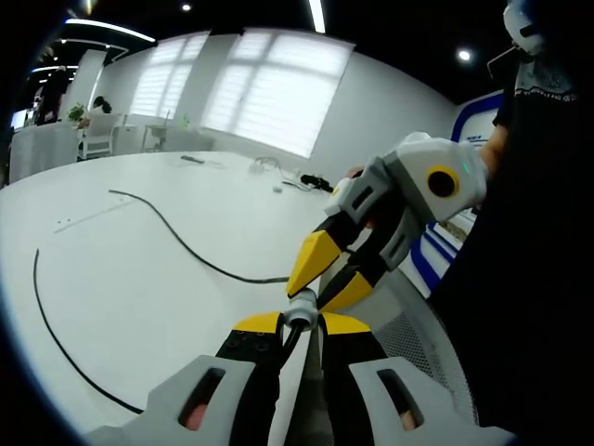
- camera distance difference the spot at pixel x=279, y=106 vs the gland at x=300, y=307: 214 cm
- the spot at pixel x=290, y=190 depth (from camera): 123 cm
- direct distance the spot at pixel x=290, y=190–the gland at x=300, y=307: 115 cm
- further back: the spot at pixel x=251, y=96 or the spot at pixel x=201, y=342: The spot at pixel x=251, y=96
- Distance (the spot at pixel x=296, y=85, the spot at pixel x=201, y=342): 277 cm
- the spot at pixel x=296, y=85 camera depth: 212 cm
